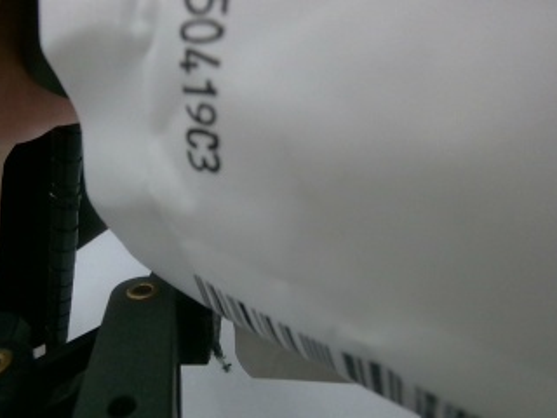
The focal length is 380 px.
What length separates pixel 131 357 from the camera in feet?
0.225

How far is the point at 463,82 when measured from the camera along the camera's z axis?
0.141 ft

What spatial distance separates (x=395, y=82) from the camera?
4.5 centimetres

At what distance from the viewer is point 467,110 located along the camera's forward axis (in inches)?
1.68

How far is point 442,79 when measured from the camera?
4.3cm
